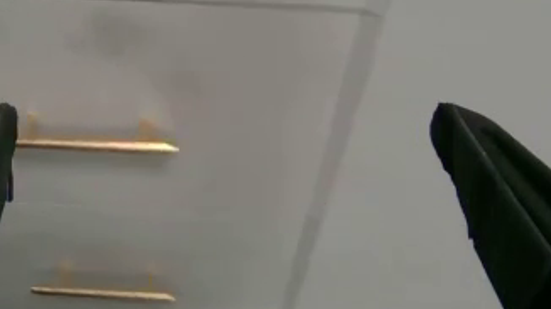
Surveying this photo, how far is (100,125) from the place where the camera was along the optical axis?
45.1 centimetres

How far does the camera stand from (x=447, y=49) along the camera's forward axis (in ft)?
1.382

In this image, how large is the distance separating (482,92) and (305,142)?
144 millimetres

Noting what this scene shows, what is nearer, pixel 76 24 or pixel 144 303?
pixel 76 24

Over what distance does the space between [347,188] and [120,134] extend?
0.223 m

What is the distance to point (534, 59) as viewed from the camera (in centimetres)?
43.8

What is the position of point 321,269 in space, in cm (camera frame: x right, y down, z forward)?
(5.0, 13.4, 67.2)

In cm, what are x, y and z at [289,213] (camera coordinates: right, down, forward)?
(1.1, 5.9, 57.6)

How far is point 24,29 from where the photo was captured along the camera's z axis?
0.368 meters

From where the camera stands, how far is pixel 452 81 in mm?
448

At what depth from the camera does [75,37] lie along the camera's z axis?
38.0cm

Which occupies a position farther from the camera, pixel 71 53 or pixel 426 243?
pixel 426 243

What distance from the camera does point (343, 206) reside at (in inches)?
22.52

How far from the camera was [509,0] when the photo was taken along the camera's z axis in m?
0.393

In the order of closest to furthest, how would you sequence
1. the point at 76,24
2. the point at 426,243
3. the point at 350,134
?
1. the point at 76,24
2. the point at 350,134
3. the point at 426,243

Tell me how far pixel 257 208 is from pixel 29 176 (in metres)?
0.226

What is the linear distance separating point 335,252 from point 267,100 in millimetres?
259
